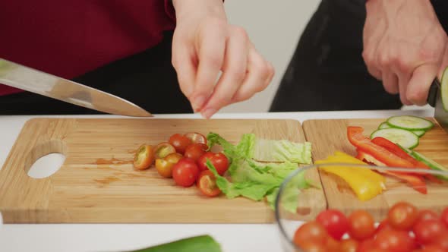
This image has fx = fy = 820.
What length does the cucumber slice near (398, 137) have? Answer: 5.7 cm
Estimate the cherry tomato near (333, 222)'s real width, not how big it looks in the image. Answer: 3.1 cm
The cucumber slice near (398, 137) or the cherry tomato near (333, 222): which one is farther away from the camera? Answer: the cucumber slice
